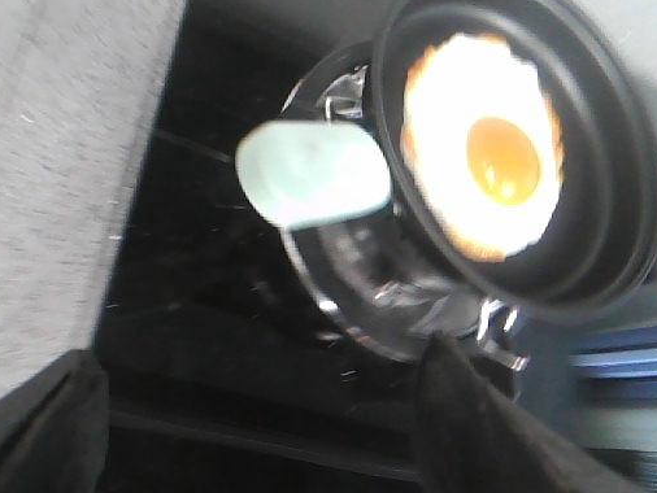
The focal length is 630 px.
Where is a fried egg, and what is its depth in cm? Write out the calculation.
Location: (481, 129)
Endpoints: (439, 45), (529, 245)
Span in the image = sqrt((529 - 439)**2 + (245 - 45)**2) = 219 px
Actual span ~ 9.9 cm
Depth = focal length * actual span / span in the image = 630 * 9.9 / 219 = 28.5 cm
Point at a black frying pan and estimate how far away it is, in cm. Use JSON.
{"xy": [594, 253], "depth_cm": 30.4}
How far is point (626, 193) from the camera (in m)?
0.313
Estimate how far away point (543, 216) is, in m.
0.288
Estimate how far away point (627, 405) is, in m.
0.397
